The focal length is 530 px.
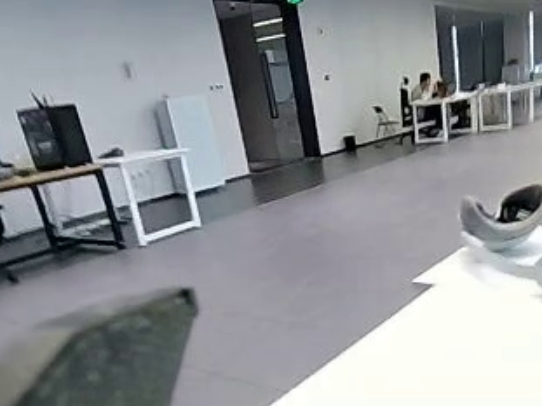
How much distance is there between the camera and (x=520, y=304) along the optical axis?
26.81 inches

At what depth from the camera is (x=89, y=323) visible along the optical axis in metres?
0.069

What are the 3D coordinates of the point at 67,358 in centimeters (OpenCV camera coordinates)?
(-2.3, 1.8, 6.2)

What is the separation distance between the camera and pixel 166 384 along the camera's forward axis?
3.31 inches

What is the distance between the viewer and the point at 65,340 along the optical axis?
64 millimetres

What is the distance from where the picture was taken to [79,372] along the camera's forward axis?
6.3cm

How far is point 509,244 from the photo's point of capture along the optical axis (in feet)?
2.613

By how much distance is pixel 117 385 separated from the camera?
2.76 inches

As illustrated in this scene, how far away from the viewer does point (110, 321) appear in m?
0.072

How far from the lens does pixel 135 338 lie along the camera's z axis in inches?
3.01
